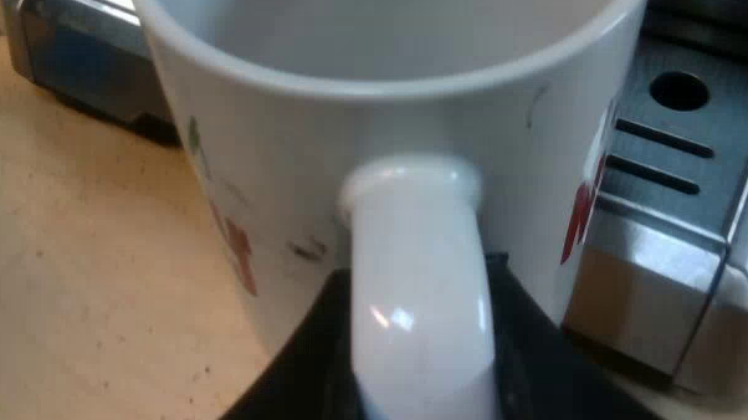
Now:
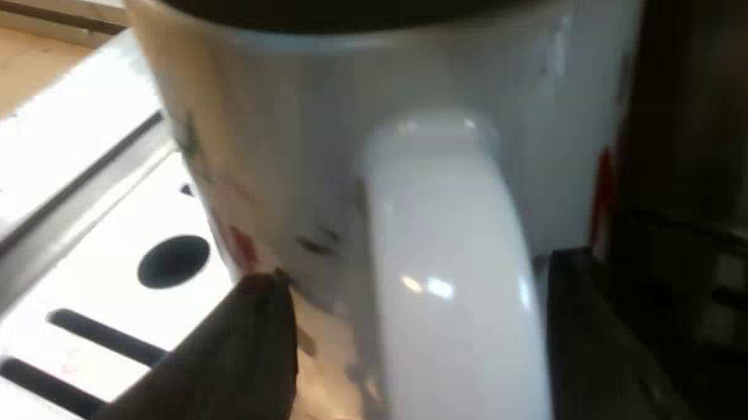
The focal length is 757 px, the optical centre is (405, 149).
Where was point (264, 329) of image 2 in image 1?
on the gripper
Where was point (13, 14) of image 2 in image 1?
out of view
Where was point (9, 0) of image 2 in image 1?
out of view
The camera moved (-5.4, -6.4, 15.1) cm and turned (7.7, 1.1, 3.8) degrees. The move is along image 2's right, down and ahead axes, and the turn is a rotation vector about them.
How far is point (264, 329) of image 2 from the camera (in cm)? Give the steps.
Same point in image 1: it moves with the camera, so can't triangulate
Depth ≈ 10.8 cm
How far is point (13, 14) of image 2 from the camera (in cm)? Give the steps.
Same point in image 1: out of view, so can't triangulate
Depth ≈ 41.6 cm
